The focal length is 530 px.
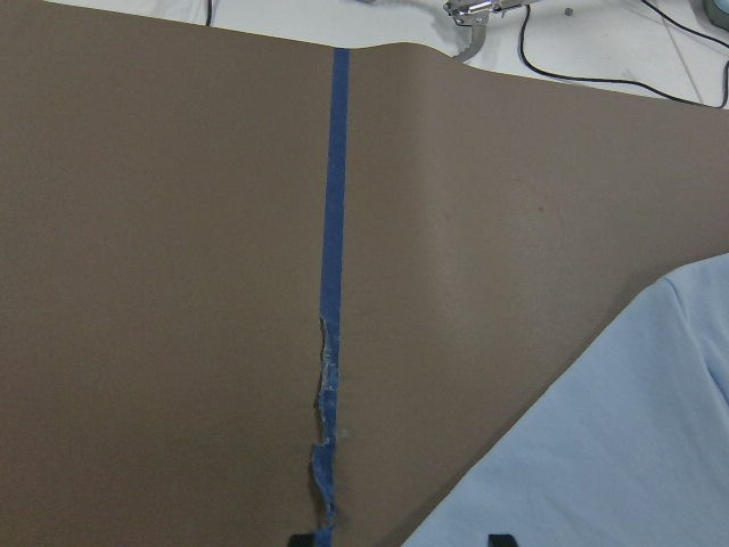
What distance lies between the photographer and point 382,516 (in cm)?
21.0

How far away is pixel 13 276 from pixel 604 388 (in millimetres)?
277

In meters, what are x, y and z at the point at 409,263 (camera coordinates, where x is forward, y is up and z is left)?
(0.273, 0.007, -0.023)

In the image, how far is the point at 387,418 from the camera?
23.0cm

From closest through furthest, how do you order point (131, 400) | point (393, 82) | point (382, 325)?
point (131, 400)
point (382, 325)
point (393, 82)

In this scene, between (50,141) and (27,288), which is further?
(50,141)

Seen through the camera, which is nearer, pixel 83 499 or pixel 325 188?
pixel 83 499

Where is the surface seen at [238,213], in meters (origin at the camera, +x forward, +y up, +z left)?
(0.270, 0.032, 0.065)

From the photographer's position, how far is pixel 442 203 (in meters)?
0.298

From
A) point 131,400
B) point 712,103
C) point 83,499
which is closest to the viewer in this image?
point 83,499

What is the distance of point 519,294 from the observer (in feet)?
0.905

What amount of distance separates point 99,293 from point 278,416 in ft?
0.319

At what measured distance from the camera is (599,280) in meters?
0.290

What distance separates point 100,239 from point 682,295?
0.993 ft

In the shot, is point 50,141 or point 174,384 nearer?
point 174,384

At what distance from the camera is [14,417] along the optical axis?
0.203 metres

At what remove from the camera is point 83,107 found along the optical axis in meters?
0.287

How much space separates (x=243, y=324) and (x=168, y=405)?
0.152 feet

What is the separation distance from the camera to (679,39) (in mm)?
639

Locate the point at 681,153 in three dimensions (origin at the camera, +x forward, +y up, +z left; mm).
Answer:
(358, 84, -214)

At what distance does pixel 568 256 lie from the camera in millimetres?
295

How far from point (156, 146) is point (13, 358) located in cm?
12.7

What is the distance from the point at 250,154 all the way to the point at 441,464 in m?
0.187
